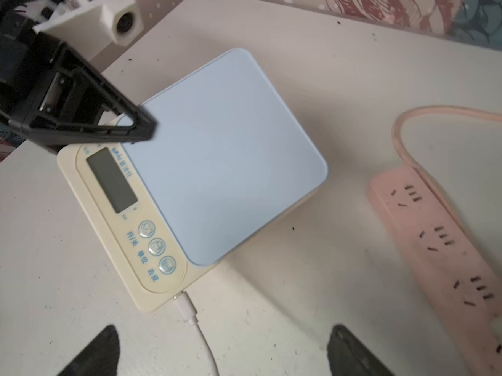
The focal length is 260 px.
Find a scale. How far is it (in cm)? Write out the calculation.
Location: (179, 195)
Edge pixels: (98, 235), (295, 119)
Size in the image = sqrt((295 - 98)^2 + (235 - 119)^2) = 229 px
Real size: about 16.8 cm
Depth = focal length * real size / size in the image = 260 * 16.8 / 229 = 19.1 cm
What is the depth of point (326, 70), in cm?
38.1
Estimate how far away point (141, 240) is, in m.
0.186
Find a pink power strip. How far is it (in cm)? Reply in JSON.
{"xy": [469, 296], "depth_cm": 19.7}
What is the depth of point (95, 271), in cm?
32.1
